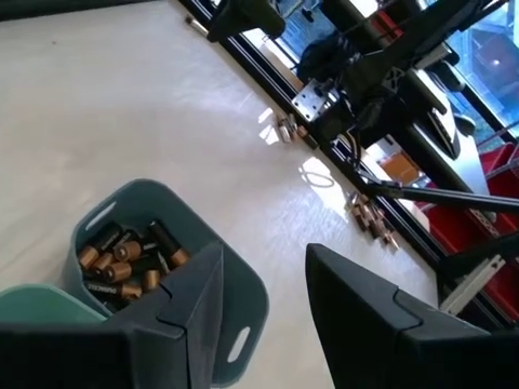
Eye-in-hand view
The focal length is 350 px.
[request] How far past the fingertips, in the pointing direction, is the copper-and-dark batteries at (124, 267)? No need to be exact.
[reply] Approx. 5 in.
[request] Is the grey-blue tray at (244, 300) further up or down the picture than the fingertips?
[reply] Down.
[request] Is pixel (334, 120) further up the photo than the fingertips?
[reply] Yes.
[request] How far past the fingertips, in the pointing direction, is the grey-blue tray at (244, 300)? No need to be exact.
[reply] Approx. 6 in.
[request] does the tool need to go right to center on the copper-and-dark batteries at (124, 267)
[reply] no
